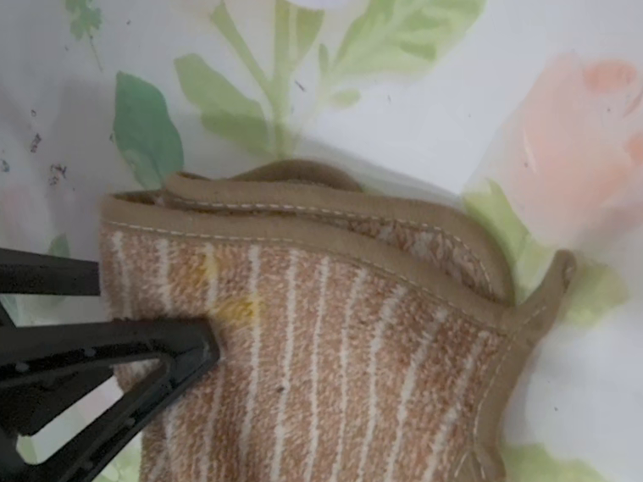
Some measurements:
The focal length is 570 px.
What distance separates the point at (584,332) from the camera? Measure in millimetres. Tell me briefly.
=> From the viewpoint of this photo, the point at (584,332) is 152 millimetres away.
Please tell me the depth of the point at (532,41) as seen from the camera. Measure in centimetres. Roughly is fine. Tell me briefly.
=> The range from the camera to the point at (532,41) is 15 centimetres.
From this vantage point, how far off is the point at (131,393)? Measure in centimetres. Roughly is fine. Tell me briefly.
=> The range from the camera to the point at (131,393) is 21 centimetres.
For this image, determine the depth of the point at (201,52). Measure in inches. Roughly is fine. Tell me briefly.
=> Relative to the camera, the point at (201,52) sits at a depth of 9 inches.
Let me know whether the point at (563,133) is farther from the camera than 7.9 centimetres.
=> yep
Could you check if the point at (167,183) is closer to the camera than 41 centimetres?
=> yep
